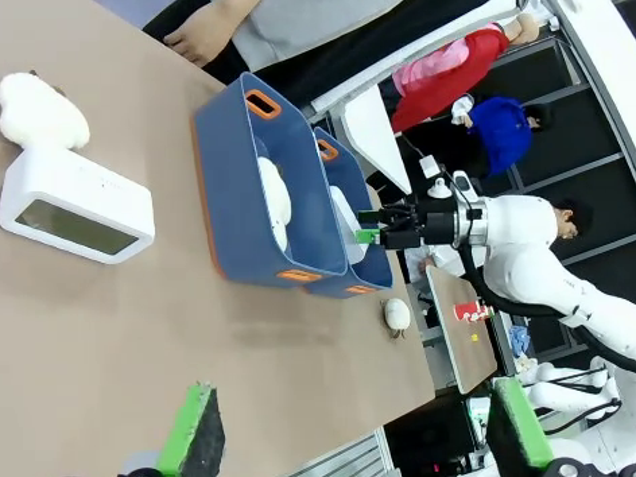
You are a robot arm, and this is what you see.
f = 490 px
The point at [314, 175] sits 767 mm from the camera.
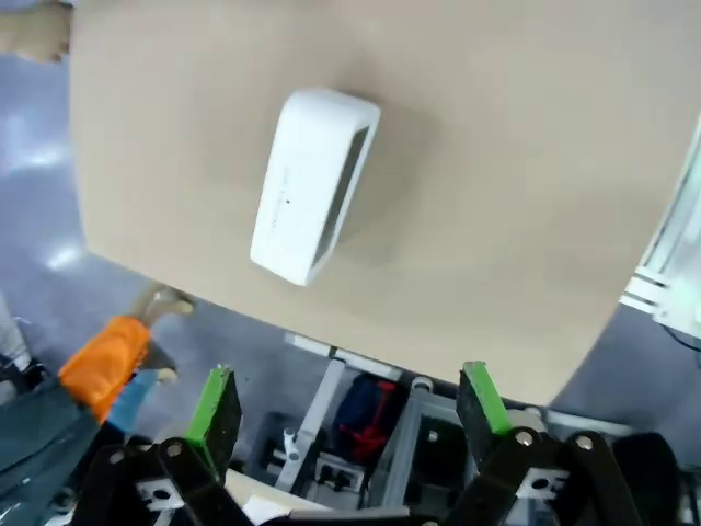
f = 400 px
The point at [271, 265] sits 285 mm from the camera.
